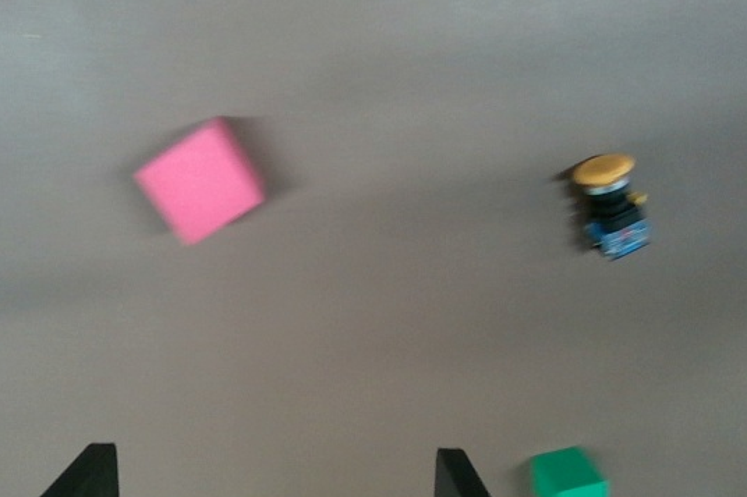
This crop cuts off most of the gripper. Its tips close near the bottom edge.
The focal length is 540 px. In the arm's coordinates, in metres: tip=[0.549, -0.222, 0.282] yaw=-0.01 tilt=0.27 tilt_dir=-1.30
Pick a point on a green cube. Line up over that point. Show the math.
Green cube: pixel (572, 489)
Going straight down, the gripper lands at: (269, 229)
Error right in the image ≈ 0.273 m
Error up in the image ≈ -0.254 m
Image right, in the arm's axes = (cos(yaw), sin(yaw)) = (cos(-0.01), sin(-0.01)) = (1.000, -0.010)
Image up, in the arm's axes = (-sin(yaw), cos(yaw)) = (0.010, 1.000)
Move = error right × image right + error up × image up = 0.273 × (1.000, -0.010) + (-0.254) × (0.010, 1.000) = (0.270, -0.257) m
Goal = tip + move = (0.549, -0.222) + (0.270, -0.257) = (0.819, -0.479) m
Length of the move = √(0.270² + (-0.257)²) = 0.373 m
Lined up before the move (within 0.02 m)? 0.373 ≥ 0.02, so no
